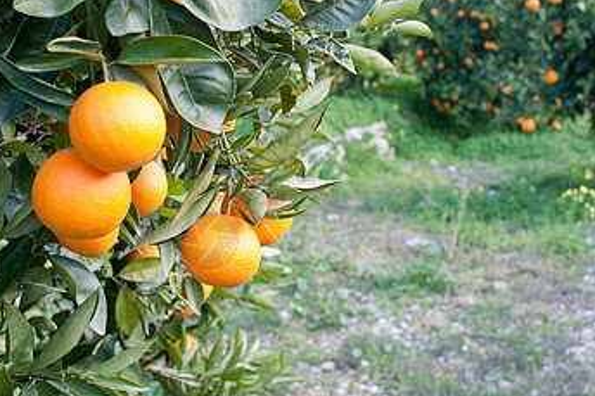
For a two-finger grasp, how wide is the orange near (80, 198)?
3.4 inches

